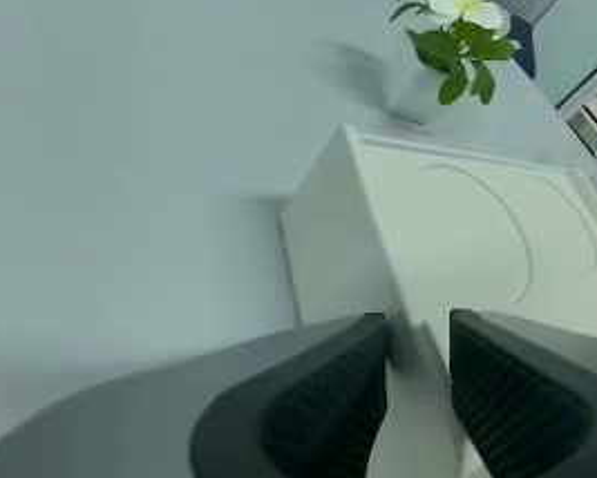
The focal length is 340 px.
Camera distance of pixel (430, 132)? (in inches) 12.1
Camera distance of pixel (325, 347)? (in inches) 3.8
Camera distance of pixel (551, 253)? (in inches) 6.4
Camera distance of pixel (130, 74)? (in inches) 8.3
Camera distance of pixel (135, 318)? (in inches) 6.0
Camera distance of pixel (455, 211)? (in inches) 6.0
